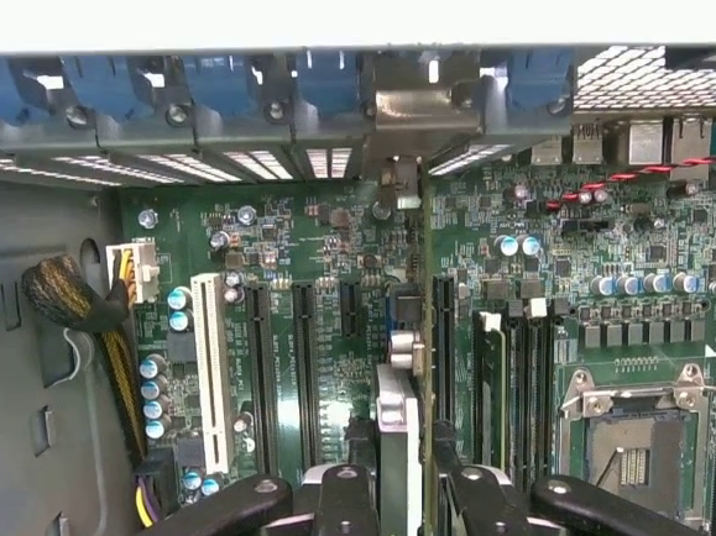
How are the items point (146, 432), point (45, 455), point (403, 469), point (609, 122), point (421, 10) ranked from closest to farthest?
point (421, 10)
point (403, 469)
point (45, 455)
point (609, 122)
point (146, 432)

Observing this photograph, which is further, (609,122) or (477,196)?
(477,196)

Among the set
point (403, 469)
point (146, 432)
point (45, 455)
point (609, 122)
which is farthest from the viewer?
point (146, 432)

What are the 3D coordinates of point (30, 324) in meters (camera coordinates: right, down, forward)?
(-0.105, 0.018, 0.156)

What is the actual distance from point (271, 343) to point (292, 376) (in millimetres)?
18

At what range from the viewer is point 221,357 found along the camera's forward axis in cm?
21.0

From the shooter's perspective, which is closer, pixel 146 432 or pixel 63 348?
pixel 63 348

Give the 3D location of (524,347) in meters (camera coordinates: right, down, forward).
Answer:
(0.077, 0.037, 0.222)

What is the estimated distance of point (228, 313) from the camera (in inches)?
8.51

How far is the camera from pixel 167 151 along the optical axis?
0.373 feet

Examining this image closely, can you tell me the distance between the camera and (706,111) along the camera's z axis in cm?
18.4

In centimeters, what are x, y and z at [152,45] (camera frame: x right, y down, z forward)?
(-2.6, -2.8, 6.3)

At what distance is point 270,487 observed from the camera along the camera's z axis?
10.0 centimetres

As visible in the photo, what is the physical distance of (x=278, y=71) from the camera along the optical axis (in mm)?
102

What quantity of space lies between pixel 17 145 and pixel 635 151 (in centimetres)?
20.3

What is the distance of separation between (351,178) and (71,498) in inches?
6.35

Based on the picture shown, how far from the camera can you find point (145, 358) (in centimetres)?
21.4

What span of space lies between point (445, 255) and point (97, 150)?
0.490ft

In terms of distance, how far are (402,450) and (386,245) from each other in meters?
0.10

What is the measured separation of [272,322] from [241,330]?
14 millimetres

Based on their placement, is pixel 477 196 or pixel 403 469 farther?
pixel 477 196

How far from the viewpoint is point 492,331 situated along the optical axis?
0.656ft

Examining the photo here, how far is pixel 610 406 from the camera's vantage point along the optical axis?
0.23 meters
